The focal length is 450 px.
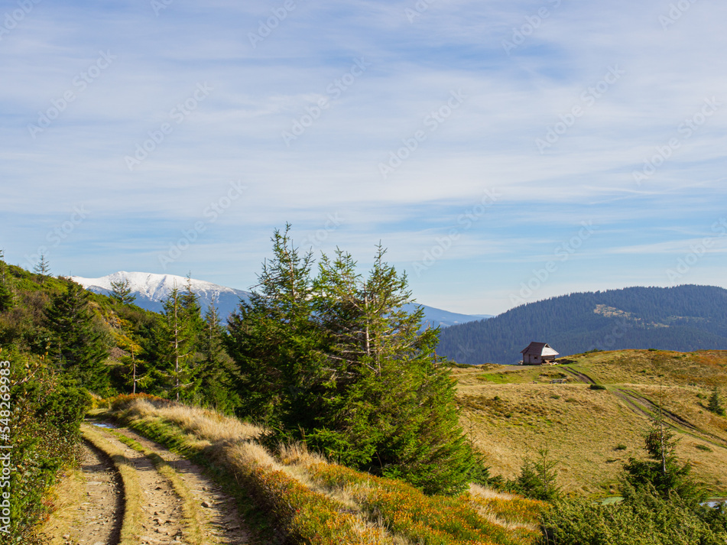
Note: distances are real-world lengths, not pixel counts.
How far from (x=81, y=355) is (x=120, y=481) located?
122 feet

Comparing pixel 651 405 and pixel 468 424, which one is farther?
pixel 651 405

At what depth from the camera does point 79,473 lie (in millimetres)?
12298

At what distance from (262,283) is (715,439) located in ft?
193

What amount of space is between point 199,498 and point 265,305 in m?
14.4

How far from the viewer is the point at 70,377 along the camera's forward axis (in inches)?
769

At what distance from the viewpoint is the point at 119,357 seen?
172 feet

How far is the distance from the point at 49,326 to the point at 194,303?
1892 centimetres

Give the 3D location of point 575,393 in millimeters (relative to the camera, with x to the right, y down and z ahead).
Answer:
(31738, 18145, 66962)

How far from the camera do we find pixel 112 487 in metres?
11.3

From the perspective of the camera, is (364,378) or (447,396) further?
(447,396)

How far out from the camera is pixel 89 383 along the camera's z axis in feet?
139

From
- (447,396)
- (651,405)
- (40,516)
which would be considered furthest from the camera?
(651,405)

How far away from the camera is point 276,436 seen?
15134 millimetres

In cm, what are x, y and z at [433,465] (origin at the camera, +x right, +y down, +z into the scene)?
(244, 677, 1574)

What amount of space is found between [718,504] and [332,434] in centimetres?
1192

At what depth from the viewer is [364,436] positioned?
14380 mm

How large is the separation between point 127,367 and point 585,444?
166 feet

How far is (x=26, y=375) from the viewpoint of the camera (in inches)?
431

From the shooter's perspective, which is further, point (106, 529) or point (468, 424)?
point (468, 424)

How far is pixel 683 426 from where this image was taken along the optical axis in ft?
186

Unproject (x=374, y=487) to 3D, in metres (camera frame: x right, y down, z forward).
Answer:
(0.25, 4.92, 10.30)

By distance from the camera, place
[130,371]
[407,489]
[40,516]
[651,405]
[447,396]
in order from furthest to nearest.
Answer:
[651,405]
[130,371]
[447,396]
[407,489]
[40,516]
